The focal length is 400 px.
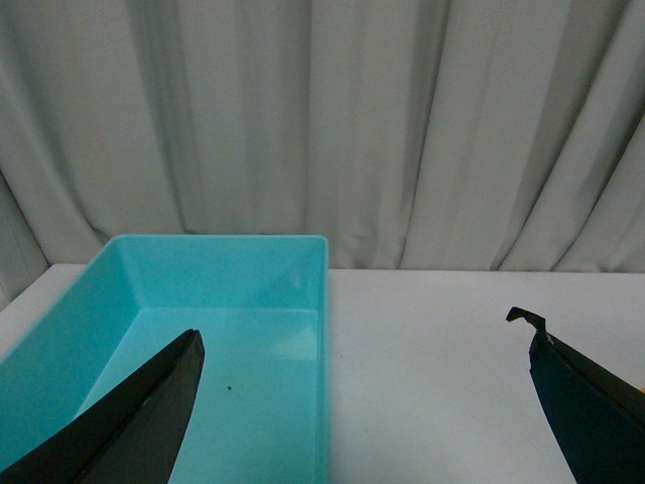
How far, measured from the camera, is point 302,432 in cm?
35.7

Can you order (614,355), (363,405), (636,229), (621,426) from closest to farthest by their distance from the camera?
1. (621,426)
2. (363,405)
3. (614,355)
4. (636,229)

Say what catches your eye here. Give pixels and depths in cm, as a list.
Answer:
- light blue bin [325, 292]: 38.1 cm

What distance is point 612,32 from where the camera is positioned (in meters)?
0.400

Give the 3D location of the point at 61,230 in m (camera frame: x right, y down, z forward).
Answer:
(-0.356, -0.024, 0.546)

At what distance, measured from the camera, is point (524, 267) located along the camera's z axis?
0.582m

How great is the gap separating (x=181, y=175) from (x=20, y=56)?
19.5 cm

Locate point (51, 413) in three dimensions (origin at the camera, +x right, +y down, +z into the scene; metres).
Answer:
(-0.230, 0.141, 0.338)

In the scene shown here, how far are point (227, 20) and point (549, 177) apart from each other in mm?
404

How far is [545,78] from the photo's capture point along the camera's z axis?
408mm

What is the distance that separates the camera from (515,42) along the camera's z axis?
38.9cm

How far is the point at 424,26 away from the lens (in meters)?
0.405

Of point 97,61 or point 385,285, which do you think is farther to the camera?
point 385,285

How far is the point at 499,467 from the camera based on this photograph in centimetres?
33.7

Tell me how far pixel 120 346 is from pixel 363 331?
0.899 ft

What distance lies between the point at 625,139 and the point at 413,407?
389 millimetres

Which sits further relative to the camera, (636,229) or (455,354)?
(636,229)

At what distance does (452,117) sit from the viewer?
433mm
